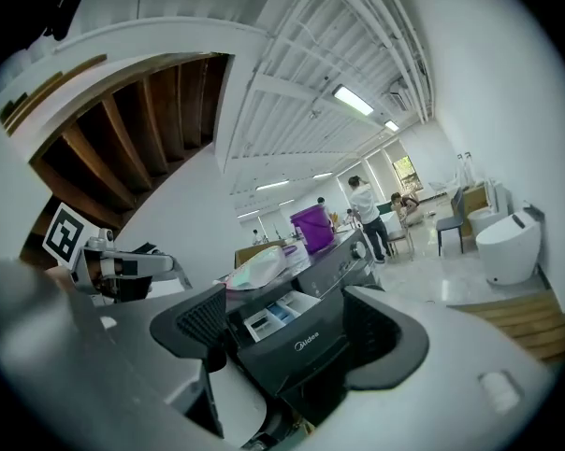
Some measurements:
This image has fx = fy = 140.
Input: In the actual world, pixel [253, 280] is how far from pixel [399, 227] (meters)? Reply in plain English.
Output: The estimated distance from pixel [399, 227] to pixel [253, 280] is 3.37 m.
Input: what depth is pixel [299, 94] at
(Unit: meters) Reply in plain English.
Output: Pixel [299, 94] appears at a camera distance of 1.34 m.
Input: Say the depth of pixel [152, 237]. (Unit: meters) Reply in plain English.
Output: From where the picture was taken, pixel [152, 237] is about 1.21 m away.
